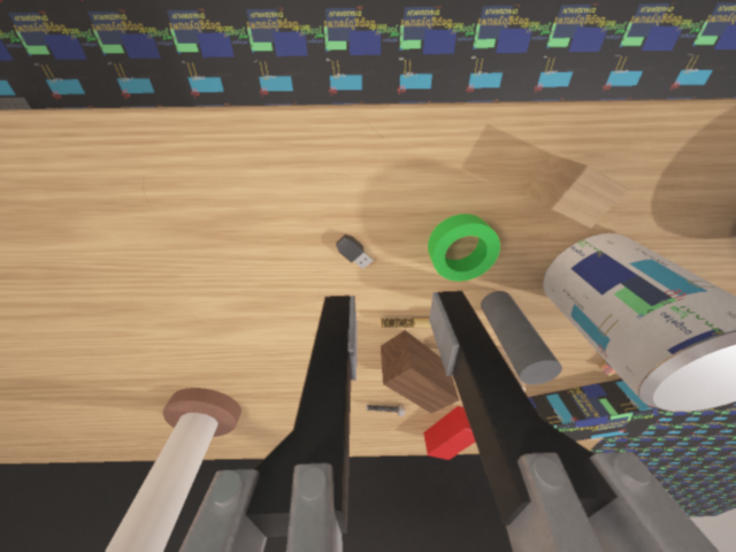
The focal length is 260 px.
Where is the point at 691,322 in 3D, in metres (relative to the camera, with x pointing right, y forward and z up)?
(0.171, 0.138, -0.025)

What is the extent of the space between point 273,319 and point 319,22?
2.811ft

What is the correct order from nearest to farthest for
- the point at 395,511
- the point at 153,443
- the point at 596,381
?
the point at 596,381, the point at 153,443, the point at 395,511

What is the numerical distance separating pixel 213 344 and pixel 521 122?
1.107ft

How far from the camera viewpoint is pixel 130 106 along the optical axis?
81.0 centimetres

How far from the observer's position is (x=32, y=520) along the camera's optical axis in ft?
1.86

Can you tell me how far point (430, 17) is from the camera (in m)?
0.71

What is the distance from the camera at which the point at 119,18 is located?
0.70 m

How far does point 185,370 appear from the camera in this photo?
30.9cm

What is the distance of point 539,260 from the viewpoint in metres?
0.23

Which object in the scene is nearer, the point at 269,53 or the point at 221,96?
the point at 269,53

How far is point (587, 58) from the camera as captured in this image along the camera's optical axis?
0.76m

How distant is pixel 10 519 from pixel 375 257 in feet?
3.34

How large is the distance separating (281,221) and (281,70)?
815 millimetres

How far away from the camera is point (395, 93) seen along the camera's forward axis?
801 mm

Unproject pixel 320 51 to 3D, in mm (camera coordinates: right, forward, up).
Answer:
(-136, 742, 639)
